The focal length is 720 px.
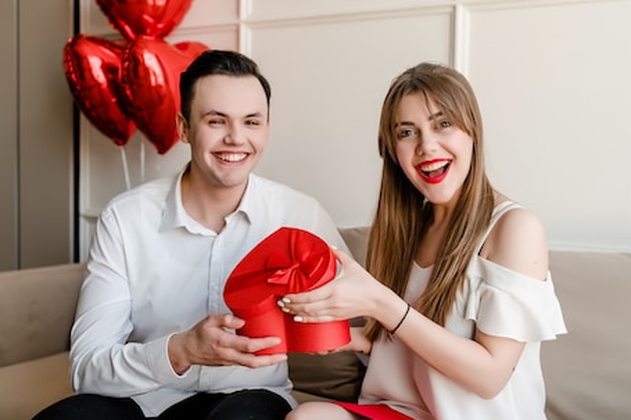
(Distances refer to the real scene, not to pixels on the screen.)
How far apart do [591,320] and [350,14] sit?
117 centimetres

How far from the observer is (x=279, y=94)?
2382mm

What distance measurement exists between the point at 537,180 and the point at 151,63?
1177 mm

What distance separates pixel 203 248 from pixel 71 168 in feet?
4.77

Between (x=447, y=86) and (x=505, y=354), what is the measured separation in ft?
1.57

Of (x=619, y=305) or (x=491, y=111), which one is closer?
(x=619, y=305)

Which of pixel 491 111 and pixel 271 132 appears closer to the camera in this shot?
pixel 491 111

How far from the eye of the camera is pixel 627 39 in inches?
72.0

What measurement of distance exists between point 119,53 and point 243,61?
940mm

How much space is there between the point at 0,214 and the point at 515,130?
2.18 metres

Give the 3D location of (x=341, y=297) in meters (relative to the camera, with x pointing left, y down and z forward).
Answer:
(-0.04, 0.14, 1.16)

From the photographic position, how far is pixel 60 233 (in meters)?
2.89

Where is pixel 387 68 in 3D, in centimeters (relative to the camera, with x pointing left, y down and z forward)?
(-22, -42, 216)

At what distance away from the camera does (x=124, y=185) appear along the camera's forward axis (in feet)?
8.99

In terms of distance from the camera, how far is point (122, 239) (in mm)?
1595

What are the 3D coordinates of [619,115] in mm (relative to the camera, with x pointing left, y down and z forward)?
(-779, -242, 1845)

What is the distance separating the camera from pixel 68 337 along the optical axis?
2.22 m

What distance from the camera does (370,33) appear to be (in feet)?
7.17

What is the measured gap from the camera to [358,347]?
141 cm

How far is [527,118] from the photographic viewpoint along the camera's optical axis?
1960 millimetres

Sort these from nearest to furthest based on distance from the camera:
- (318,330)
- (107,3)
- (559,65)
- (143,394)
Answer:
(318,330) → (143,394) → (559,65) → (107,3)

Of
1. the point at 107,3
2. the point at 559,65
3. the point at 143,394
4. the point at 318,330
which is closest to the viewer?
the point at 318,330

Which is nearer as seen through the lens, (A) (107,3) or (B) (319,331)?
(B) (319,331)
